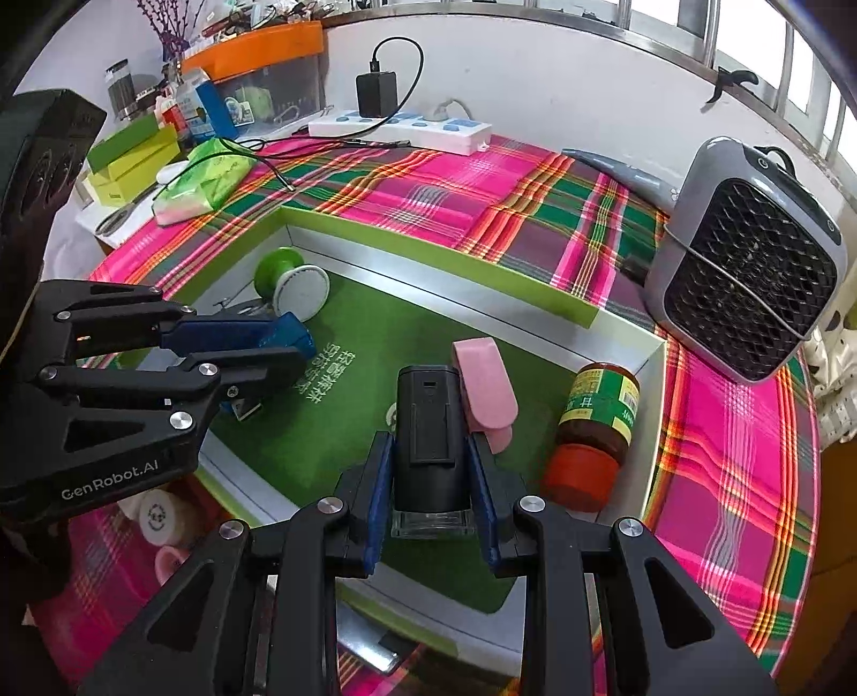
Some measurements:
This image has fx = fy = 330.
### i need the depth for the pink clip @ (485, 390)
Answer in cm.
Approx. 12.0 cm.

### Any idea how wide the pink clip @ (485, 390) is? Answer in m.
Approx. 0.019 m.

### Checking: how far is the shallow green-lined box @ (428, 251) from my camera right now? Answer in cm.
Approx. 15.9 cm.

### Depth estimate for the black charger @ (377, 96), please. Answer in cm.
Approx. 31.2 cm.

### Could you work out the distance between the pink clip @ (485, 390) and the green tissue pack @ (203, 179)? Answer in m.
Approx. 0.345 m.

